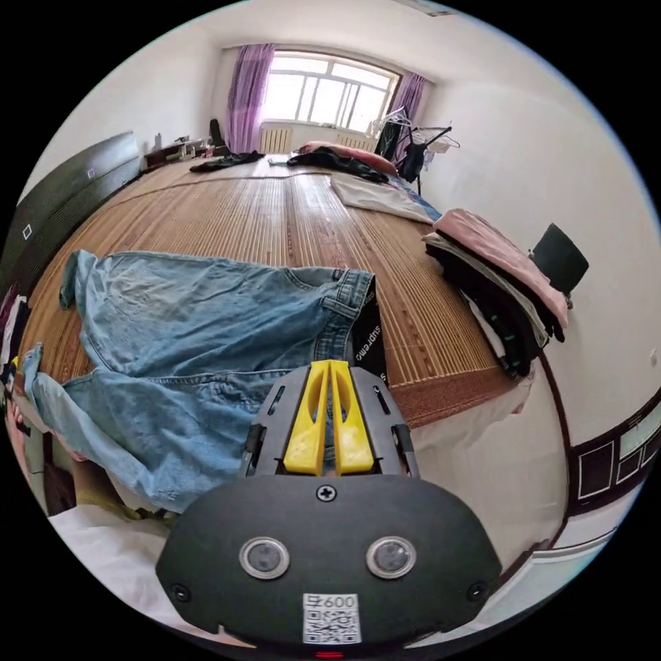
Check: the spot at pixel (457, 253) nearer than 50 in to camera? Yes
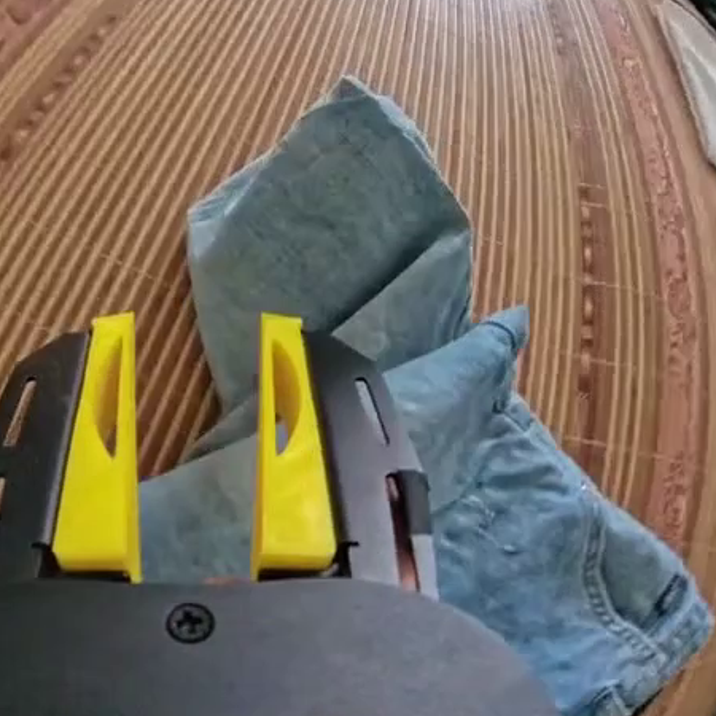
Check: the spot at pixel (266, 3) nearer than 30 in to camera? Yes
